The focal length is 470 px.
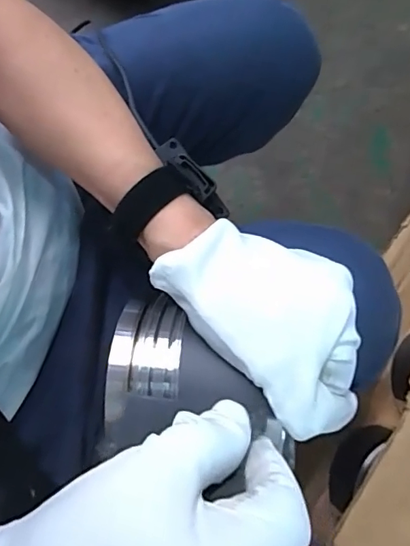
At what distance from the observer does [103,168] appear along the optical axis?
0.873ft

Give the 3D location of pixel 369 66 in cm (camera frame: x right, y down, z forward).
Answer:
(30.6, -38.8, 84.6)

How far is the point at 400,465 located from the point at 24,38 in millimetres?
400

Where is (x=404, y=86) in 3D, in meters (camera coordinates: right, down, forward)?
(0.364, -0.349, 0.850)

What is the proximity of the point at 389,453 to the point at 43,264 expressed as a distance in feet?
0.957

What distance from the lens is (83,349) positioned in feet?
1.303

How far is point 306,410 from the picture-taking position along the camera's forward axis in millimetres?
252

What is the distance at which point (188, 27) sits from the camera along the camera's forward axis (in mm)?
394

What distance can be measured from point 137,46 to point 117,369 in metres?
0.276

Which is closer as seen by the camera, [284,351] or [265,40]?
[284,351]

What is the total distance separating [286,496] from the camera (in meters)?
0.225

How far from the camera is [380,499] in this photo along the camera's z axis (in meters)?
0.403

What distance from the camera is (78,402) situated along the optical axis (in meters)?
0.394

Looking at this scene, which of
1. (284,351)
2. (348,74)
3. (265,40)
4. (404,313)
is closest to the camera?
(284,351)

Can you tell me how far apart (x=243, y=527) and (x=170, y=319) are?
0.128 m

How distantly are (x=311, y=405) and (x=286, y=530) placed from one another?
0.177ft

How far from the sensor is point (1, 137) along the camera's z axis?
1.108ft

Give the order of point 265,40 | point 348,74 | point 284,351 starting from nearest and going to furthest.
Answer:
point 284,351 → point 265,40 → point 348,74

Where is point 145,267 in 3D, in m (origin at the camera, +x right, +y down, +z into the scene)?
(-0.052, -0.009, 0.403)

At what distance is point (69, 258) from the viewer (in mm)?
376

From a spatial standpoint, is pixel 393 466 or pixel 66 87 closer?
pixel 66 87

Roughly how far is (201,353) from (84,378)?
0.148 meters
